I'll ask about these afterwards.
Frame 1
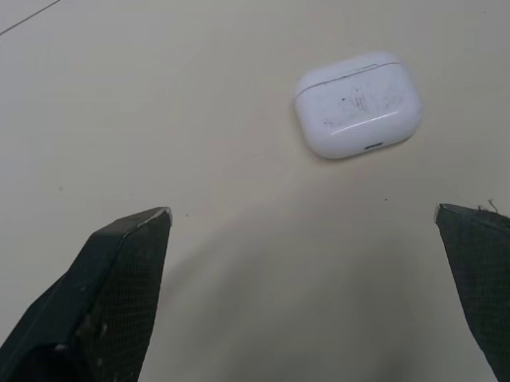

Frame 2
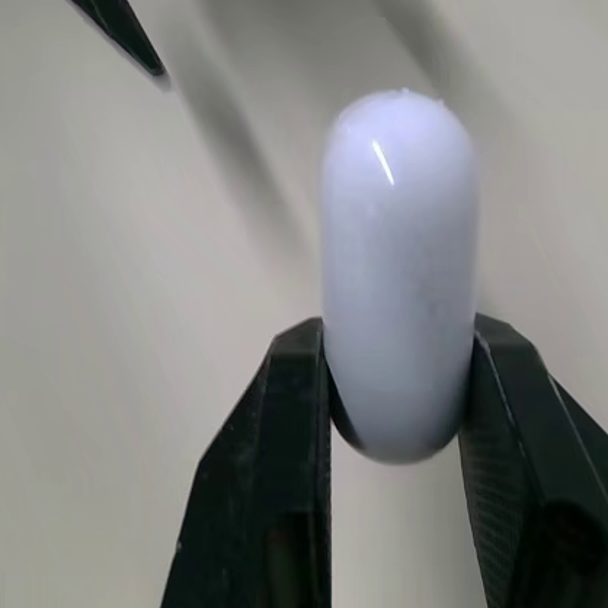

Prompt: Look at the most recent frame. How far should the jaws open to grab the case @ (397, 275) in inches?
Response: 0.8 inches wide.

